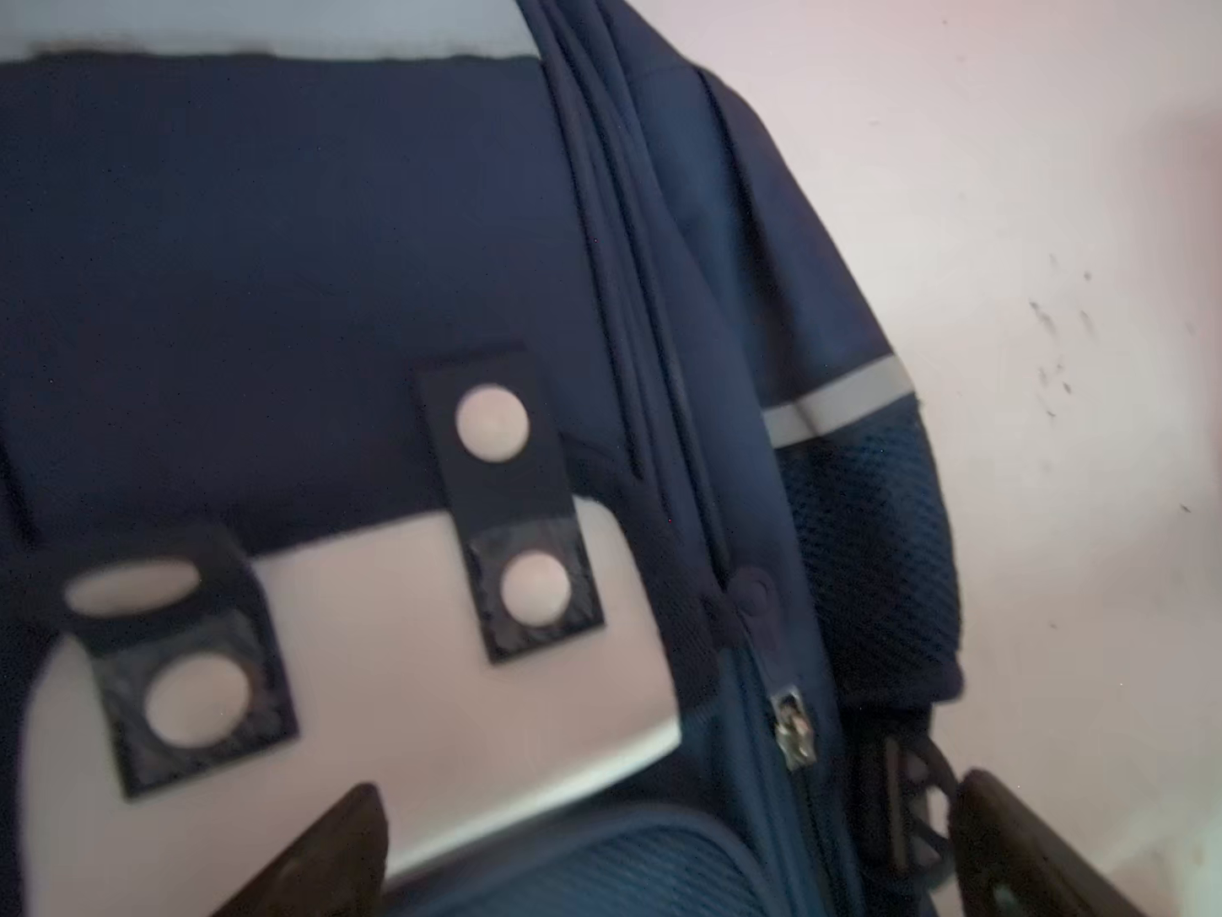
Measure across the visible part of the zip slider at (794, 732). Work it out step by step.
Real span ≈ 1.9 cm
Edge pixels: (781, 694), (806, 767)
Span in pixels = √((806 - 781)² + (767 - 694)²) = 77 px
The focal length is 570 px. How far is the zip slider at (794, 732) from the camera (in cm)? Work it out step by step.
Distance = focal length × real span / span in pixels = 570 × 1.9 / 77 = 14.1 cm
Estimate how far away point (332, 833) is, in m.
0.078
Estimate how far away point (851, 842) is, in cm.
14.9
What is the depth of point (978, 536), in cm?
22.3
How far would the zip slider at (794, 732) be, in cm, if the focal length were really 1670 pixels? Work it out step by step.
Distance = focal length × real span / span in pixels = 1670 × 1.9 / 77 = 41.2 cm
